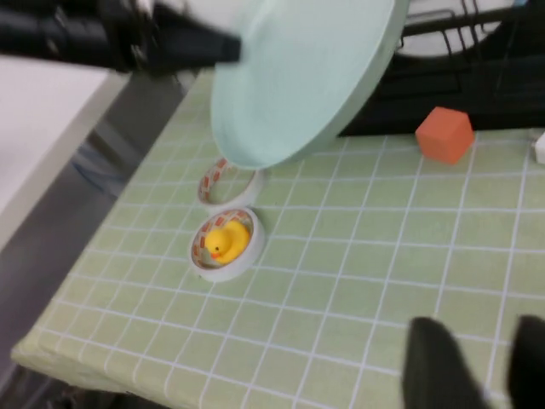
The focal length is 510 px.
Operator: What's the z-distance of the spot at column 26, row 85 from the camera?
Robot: 98.4 centimeters or so.
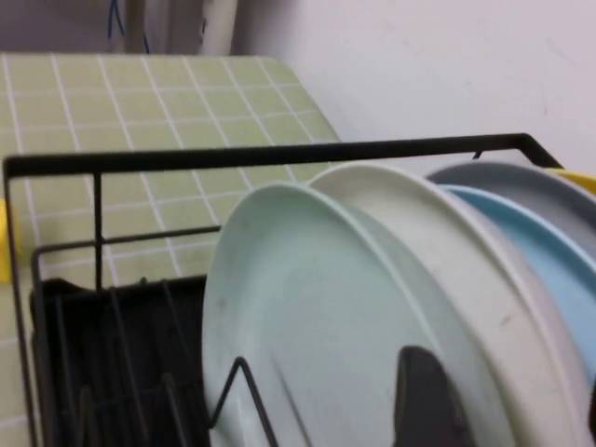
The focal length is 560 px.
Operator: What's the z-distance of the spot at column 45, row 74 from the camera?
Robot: 49.4 centimeters or so.
